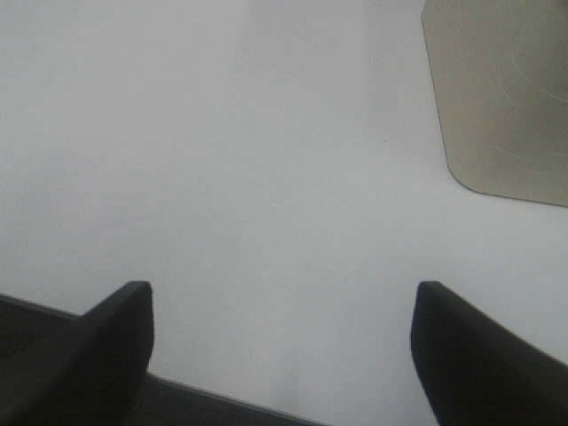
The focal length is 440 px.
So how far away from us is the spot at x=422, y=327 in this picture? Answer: 11.4 centimeters
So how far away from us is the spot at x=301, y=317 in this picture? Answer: 34.7 centimeters
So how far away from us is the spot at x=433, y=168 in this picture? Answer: 45.4 centimeters
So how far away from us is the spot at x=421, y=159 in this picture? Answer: 45.8 centimeters
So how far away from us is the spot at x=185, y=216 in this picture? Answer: 38.0 centimeters
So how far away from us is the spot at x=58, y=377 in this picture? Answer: 7.3 centimeters
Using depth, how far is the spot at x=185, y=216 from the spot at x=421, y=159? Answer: 24.5 centimeters
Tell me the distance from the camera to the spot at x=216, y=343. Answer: 32.7 centimeters
